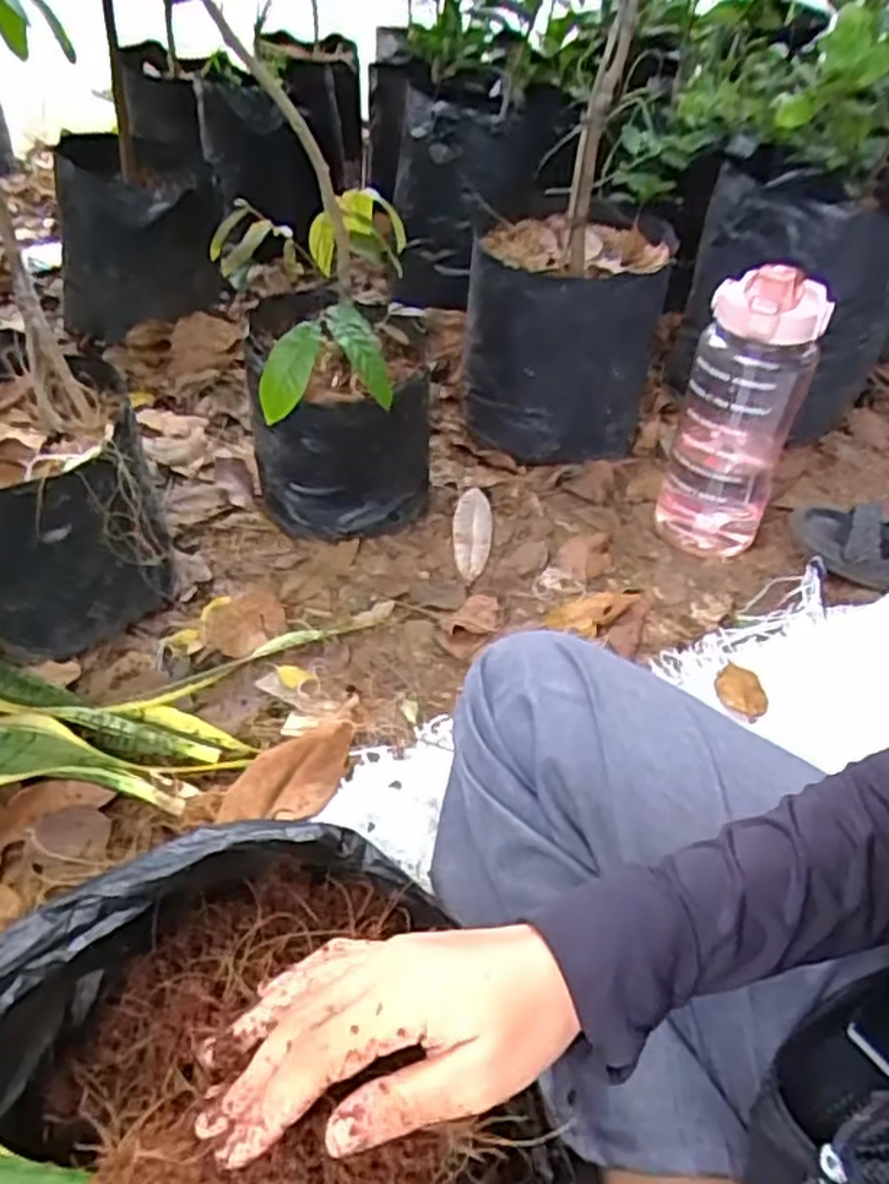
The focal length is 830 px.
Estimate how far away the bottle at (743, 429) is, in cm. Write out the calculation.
Edges: (787, 265), (697, 555)
Real size: about 31.7 cm
Size in the image = sqrt((787 - 697)^2 + (555 - 265)^2) = 304 px
Depth = focal length * real size / size in the image = 830 * 31.7 / 304 = 86.5 cm
